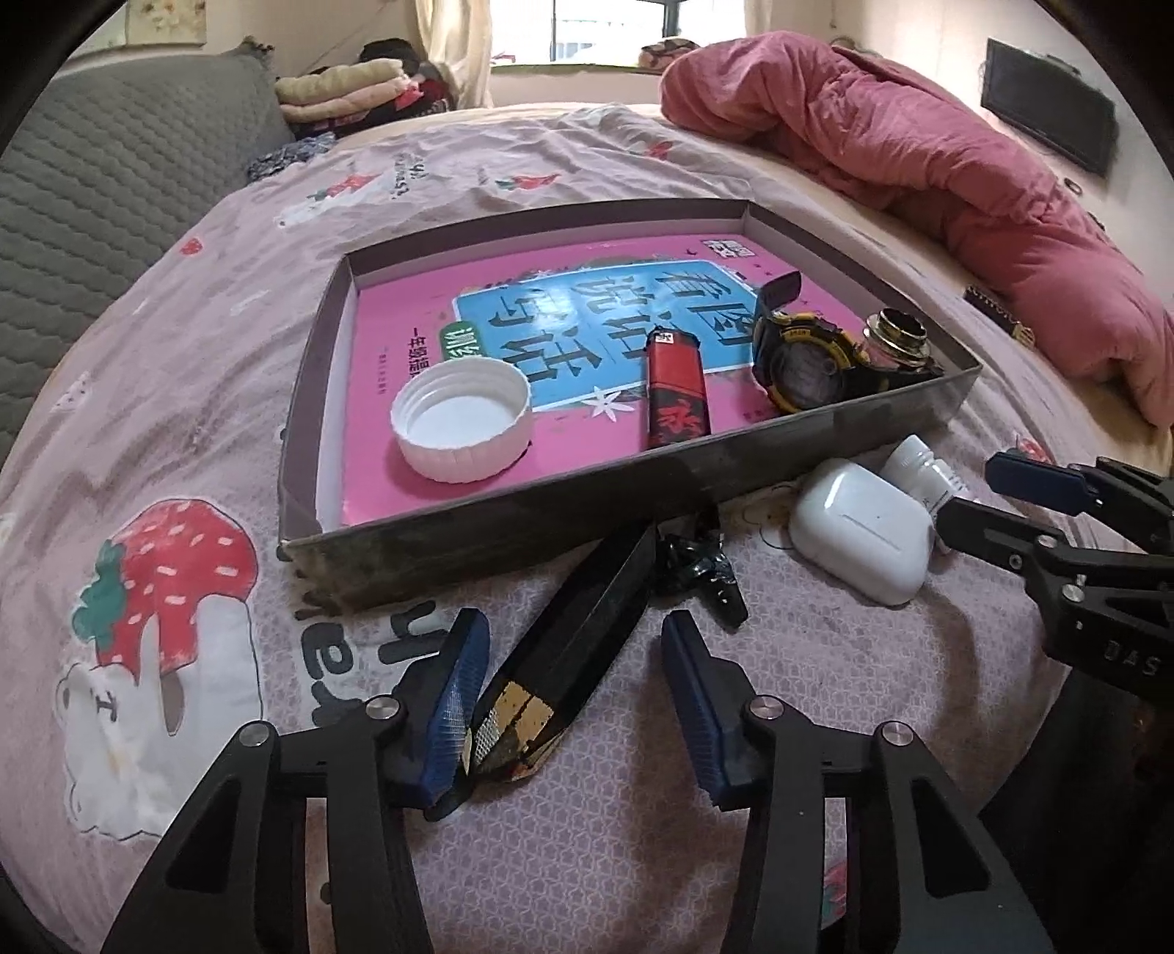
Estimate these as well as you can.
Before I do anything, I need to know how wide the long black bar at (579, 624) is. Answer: 2.3 centimetres
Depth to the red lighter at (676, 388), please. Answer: 16.0 centimetres
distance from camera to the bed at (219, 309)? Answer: 25.0 centimetres
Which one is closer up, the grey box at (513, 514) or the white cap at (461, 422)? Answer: the grey box
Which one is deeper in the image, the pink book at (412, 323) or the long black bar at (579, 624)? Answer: the pink book
